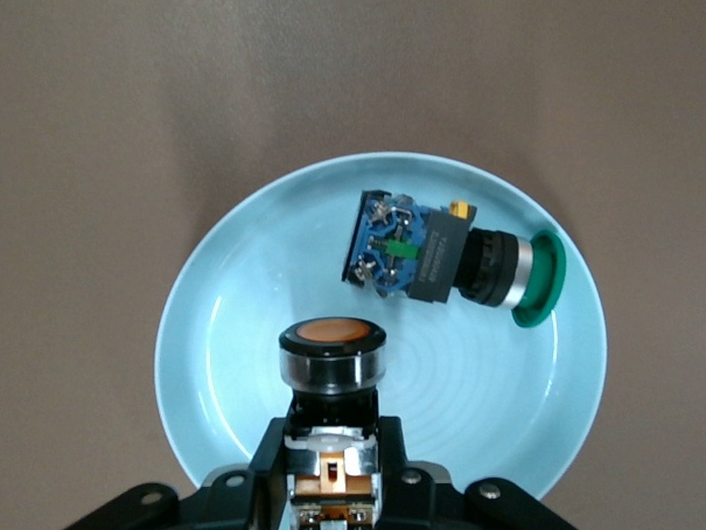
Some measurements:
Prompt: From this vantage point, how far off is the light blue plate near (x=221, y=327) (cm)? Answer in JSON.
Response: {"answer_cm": 19.2}

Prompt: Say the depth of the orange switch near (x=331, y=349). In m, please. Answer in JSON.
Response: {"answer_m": 0.137}

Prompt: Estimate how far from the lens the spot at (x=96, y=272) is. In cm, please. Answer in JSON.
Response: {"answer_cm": 18.9}

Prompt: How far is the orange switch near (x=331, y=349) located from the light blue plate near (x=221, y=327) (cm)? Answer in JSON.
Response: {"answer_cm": 7.4}

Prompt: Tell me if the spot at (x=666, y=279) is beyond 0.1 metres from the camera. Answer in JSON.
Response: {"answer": true}

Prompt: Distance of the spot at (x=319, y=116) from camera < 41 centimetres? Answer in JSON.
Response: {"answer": true}

